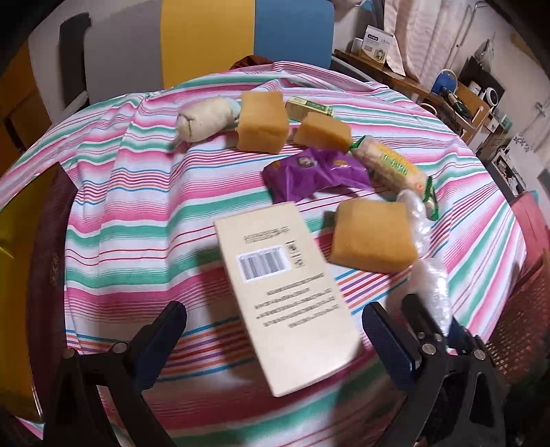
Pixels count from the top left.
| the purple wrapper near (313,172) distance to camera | 17.6 cm |
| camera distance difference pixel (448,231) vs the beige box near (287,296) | 9.9 cm |
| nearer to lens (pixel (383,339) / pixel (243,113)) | pixel (383,339) |
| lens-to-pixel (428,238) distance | 17.2 cm |
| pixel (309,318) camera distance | 9.5 cm |
